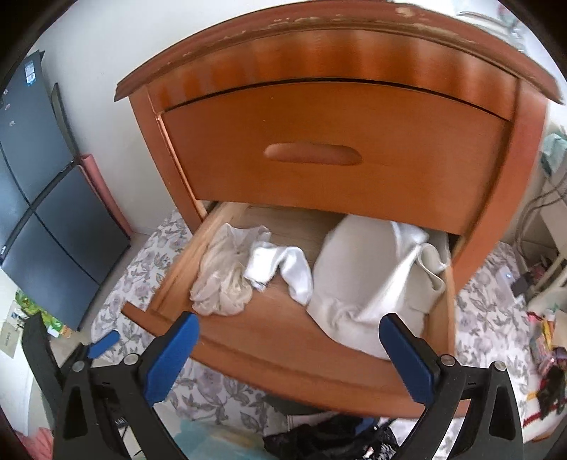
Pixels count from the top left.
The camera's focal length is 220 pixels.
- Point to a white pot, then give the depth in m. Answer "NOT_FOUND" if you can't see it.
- NOT_FOUND
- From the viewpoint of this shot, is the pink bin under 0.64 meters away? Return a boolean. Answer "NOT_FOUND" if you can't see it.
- NOT_FOUND
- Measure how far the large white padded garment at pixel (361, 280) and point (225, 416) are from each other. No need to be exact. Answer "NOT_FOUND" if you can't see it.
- It comes to 0.37 meters.
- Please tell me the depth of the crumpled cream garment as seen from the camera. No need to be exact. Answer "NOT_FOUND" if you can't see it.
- Maybe 0.29 meters.
